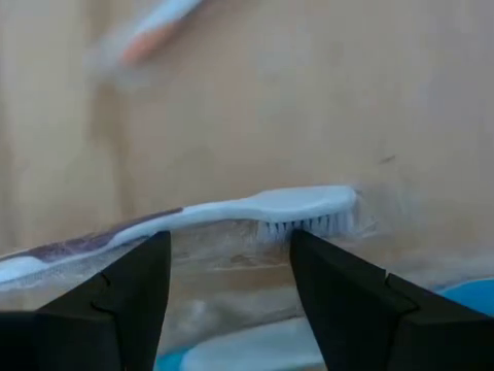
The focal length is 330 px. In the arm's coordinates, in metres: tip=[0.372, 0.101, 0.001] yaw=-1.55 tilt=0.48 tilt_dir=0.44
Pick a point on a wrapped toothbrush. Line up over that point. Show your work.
Wrapped toothbrush: at (208, 214)
Spot straight below the gripper: (231, 244)
Error right in the picture ≈ -0.006 m
Error up in the picture ≈ 0.010 m
Picture right, in the arm's axes = (cos(yaw), sin(yaw)) = (cos(-1.55), sin(-1.55)) = (0.021, -1.000)
Picture up, in the arm's axes = (-sin(yaw), cos(yaw)) = (1.000, 0.021)
Move = error right · picture right + error up · picture up = -0.006 · (0.021, -1.000) + 0.010 · (1.000, 0.021) = (0.010, 0.006) m
New position = tip + move = (0.372, 0.101) + (0.010, 0.006) = (0.382, 0.107) m
Length of the move = √(0.010² + 0.006²) = 0.012 m
Lined up before the move (within 0.02 m)? 0.012 < 0.02, so yes
